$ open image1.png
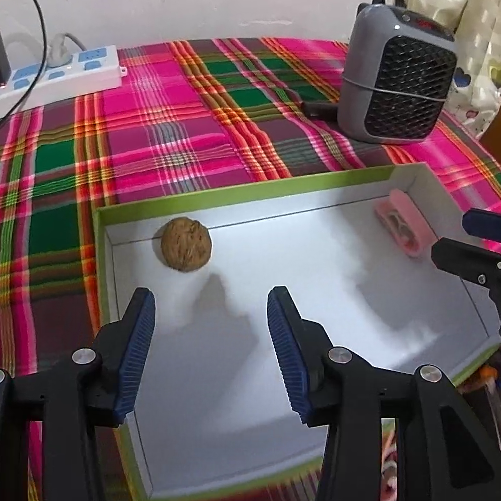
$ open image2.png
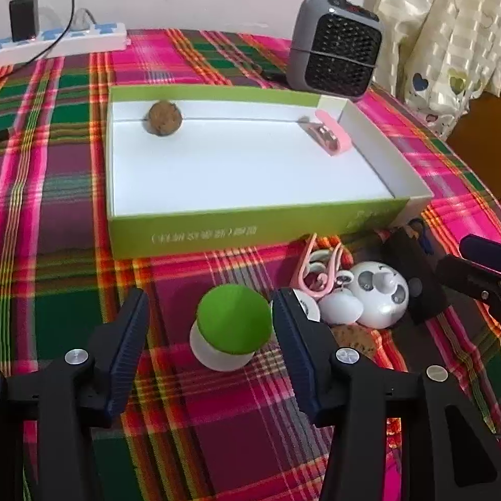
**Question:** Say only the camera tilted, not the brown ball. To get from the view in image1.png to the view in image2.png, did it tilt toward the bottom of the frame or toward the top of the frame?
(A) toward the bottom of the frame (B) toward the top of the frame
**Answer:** (A) toward the bottom of the frame

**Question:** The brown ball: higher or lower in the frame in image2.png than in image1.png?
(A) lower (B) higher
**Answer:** (B) higher

